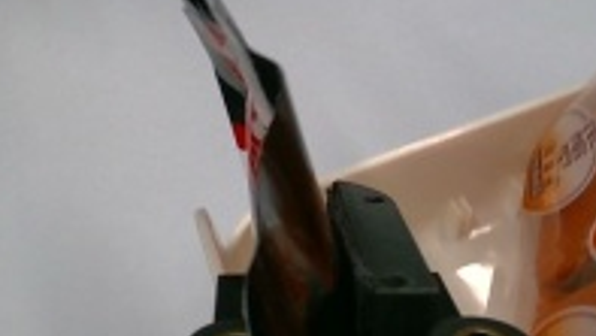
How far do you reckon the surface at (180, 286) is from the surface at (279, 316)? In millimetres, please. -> 189 millimeters
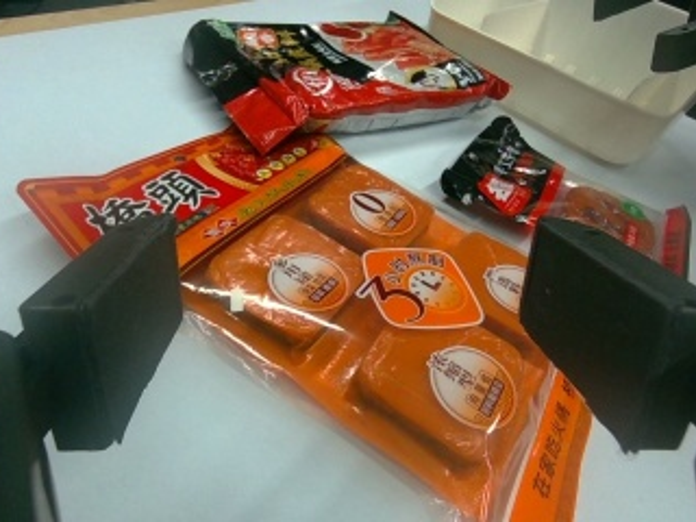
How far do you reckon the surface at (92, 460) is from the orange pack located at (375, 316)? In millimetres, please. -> 116 millimeters
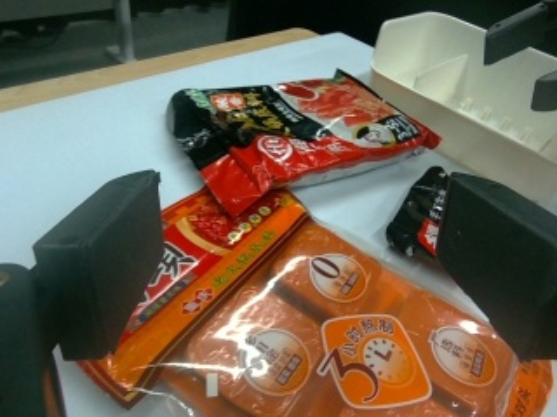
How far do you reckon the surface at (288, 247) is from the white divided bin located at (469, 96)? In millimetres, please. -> 365 millimeters
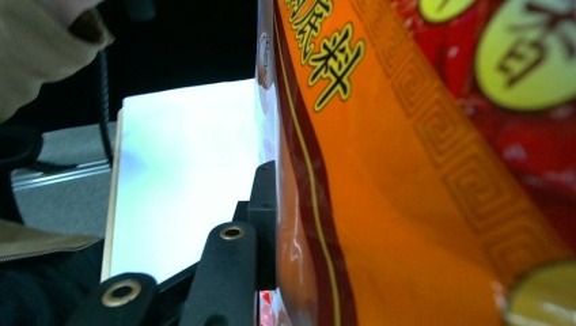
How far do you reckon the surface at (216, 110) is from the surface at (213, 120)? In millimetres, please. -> 27 millimeters
